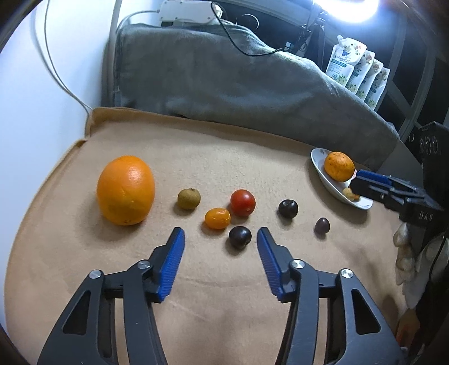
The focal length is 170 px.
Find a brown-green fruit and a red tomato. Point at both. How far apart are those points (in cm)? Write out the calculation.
Brown-green fruit: pixel (189, 198), depth ≈ 18.5 cm
Red tomato: pixel (242, 199), depth ≈ 19.5 cm
Difference across the image ≈ 5.8 cm
Depth difference = 19.5 − 18.5 = 1.0 cm
Straight-line distance = √(difference across the image² + depth difference²) = √(5.8² + 1.0²) = 5.9 cm
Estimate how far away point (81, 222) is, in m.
0.140
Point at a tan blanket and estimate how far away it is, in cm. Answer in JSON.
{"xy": [220, 314], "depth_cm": 12.0}
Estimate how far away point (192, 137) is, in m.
0.289
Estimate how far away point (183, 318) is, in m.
0.111
